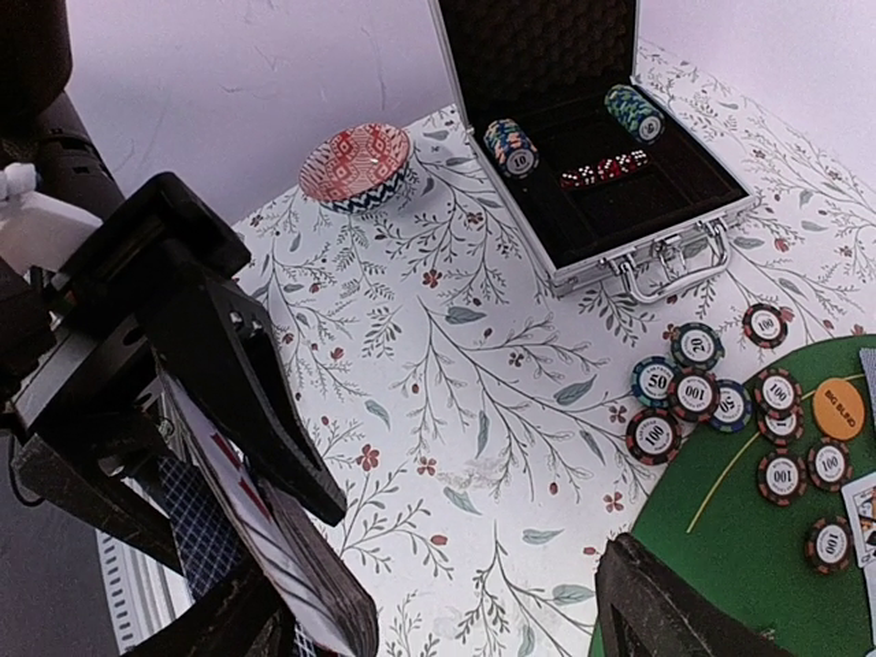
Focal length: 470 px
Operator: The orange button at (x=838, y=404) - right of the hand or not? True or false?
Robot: True.
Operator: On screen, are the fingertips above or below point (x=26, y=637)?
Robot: Above.
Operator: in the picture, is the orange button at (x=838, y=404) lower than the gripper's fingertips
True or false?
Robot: False.
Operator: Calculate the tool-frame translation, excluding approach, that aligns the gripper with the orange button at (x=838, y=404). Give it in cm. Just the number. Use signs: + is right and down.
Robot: 29.4, 7.4
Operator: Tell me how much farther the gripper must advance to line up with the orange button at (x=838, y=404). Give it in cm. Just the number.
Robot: 14.2
